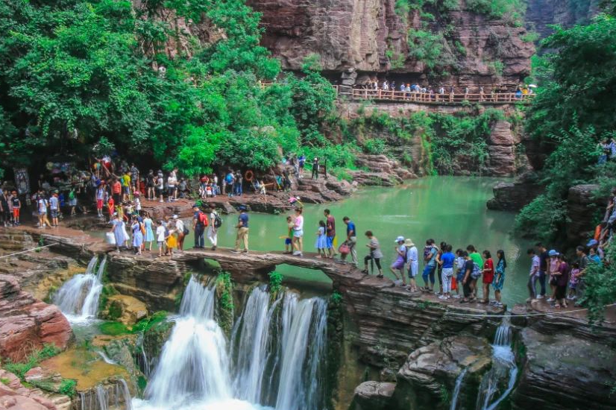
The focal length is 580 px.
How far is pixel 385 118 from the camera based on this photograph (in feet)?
120

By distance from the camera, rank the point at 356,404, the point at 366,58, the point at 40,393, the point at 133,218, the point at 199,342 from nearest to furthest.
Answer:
the point at 40,393 → the point at 356,404 → the point at 199,342 → the point at 133,218 → the point at 366,58

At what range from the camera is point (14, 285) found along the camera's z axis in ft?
39.5

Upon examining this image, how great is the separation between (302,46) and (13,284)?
93.3 ft

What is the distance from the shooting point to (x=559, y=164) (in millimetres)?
17921

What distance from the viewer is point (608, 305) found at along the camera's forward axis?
9.64 m

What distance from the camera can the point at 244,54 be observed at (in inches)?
1212

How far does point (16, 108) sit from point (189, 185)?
269 inches

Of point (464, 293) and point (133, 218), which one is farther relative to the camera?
point (133, 218)

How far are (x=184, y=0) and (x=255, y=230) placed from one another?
10075mm

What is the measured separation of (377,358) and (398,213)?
41.9ft

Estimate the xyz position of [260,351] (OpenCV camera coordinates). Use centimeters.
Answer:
(-109, 335, 1307)

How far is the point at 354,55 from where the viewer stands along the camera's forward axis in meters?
37.7

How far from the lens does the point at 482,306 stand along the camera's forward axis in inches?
452

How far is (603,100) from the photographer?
60.5 ft

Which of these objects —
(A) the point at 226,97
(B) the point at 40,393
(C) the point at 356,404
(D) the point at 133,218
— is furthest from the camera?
(A) the point at 226,97

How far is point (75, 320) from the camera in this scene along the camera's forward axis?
1398cm

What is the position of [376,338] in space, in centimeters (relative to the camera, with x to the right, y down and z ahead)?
(139, 275, 1202)

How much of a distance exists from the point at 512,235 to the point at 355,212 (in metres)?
6.08

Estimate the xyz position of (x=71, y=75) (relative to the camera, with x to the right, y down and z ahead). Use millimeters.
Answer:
(-6988, -3812, 16888)

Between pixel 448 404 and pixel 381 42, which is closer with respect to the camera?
pixel 448 404

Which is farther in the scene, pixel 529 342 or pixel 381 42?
pixel 381 42

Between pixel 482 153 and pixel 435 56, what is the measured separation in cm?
859
